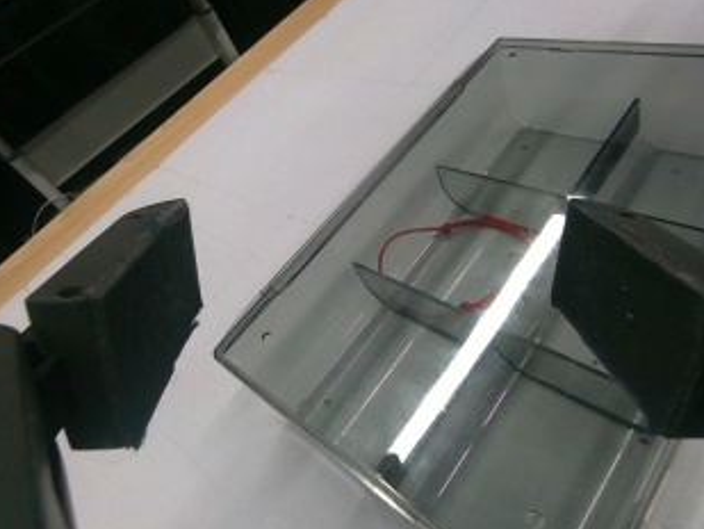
What's the range from the camera to point (680, 101) in cm?
about 18.8 cm
What's the depth to point (686, 509) in cm?
about 13.2 cm
From the camera, how far is point (404, 51) in cm?
about 34.6 cm
Which lies at a shorter distance from the camera: point (693, 144) or point (260, 178)?
point (693, 144)
In the actual world, point (582, 466) is how far from point (404, 51) in cm?
about 29.1 cm
Is point (582, 466) less than 6.1 cm from the camera? (Y/N)
N
depth of point (219, 124)
(in cm)
about 37.5 cm
